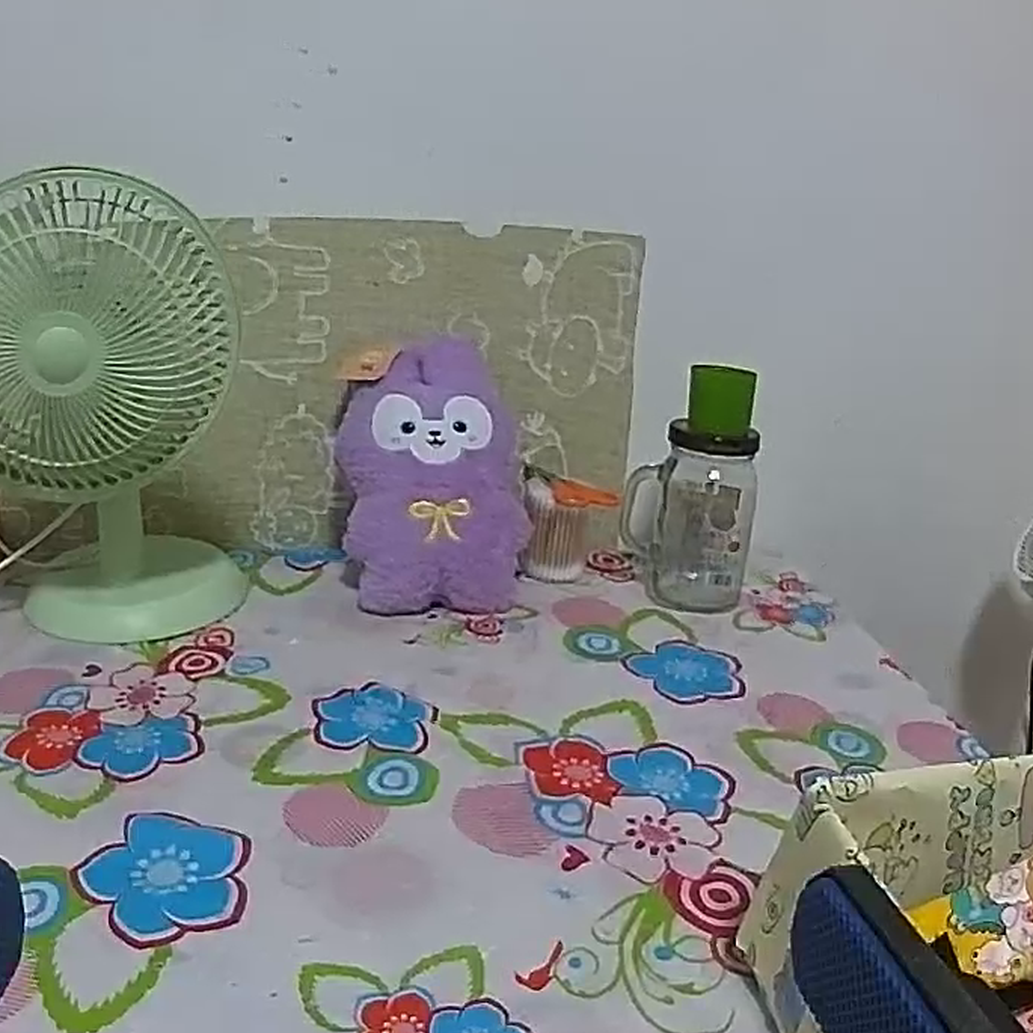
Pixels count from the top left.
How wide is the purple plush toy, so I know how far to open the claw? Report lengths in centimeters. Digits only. 12.5
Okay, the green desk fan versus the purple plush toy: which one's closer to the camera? green desk fan
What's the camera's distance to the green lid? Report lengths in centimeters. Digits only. 64.8
